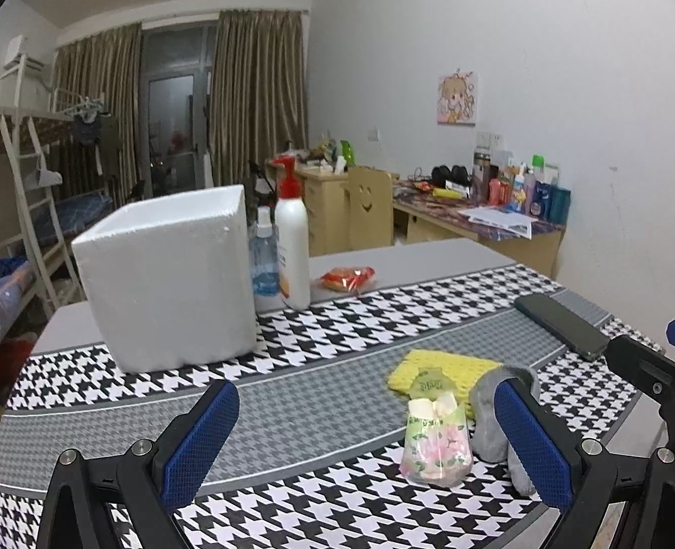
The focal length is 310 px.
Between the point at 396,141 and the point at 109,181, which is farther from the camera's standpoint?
the point at 109,181

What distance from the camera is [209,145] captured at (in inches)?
127.67

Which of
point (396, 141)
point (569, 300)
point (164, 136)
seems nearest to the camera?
point (569, 300)

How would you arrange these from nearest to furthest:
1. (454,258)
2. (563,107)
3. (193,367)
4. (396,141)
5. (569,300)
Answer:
(193,367) < (569,300) < (454,258) < (563,107) < (396,141)

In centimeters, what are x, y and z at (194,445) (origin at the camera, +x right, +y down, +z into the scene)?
(-4.2, 4.8, 7.2)

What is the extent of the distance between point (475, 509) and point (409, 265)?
0.431 meters

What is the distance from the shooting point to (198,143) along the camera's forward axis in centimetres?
324.5

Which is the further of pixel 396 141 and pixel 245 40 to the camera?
pixel 245 40

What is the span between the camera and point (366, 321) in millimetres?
385

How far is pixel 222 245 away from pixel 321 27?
12.032 ft

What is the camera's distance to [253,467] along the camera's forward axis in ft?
0.649

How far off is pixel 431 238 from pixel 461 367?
0.772 metres

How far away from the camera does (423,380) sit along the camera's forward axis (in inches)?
9.21

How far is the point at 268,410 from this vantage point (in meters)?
0.252

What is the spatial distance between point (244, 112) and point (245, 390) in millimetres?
3664

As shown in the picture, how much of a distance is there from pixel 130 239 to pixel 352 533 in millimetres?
285

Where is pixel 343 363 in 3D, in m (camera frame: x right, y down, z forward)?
(0.006, 0.092, 0.313)

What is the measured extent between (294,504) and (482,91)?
1646 millimetres

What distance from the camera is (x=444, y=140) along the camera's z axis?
153.4 centimetres

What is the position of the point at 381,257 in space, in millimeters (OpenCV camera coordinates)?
(82, -32, 577)

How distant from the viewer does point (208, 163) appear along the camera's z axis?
3.327 m

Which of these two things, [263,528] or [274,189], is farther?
[274,189]

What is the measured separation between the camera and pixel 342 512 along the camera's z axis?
165 mm
